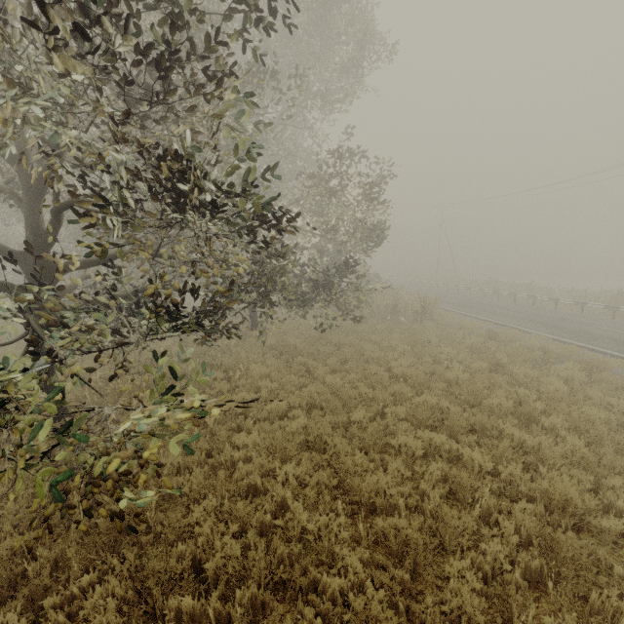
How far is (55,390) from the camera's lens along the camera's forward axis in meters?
2.57

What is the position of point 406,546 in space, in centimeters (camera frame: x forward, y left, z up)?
(455, -137, -342)

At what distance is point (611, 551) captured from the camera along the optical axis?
4.45m

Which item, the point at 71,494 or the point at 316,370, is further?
the point at 316,370

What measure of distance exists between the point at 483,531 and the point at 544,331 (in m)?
15.4

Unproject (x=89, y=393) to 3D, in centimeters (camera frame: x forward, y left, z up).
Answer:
(811, 579, -212)

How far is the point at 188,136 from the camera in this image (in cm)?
307

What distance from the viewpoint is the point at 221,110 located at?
347 cm

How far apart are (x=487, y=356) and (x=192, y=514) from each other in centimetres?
1074

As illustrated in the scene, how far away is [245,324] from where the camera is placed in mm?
18219

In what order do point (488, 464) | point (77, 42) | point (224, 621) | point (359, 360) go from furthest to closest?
point (359, 360) > point (488, 464) > point (224, 621) > point (77, 42)

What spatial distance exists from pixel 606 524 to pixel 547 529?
1.07 meters

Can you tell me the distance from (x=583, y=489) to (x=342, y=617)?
172 inches

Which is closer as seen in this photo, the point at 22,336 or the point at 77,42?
the point at 77,42

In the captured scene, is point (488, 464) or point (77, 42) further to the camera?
point (488, 464)

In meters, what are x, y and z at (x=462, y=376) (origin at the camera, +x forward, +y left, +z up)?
(9.50, -4.59, -1.97)

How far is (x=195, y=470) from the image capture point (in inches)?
227

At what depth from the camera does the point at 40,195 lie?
619 cm

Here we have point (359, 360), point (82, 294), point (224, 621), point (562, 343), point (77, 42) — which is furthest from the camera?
point (562, 343)

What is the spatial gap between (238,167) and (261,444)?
5.42m

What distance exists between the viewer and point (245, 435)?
272 inches

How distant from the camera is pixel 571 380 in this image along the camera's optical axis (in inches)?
392

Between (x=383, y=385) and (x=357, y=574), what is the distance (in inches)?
231
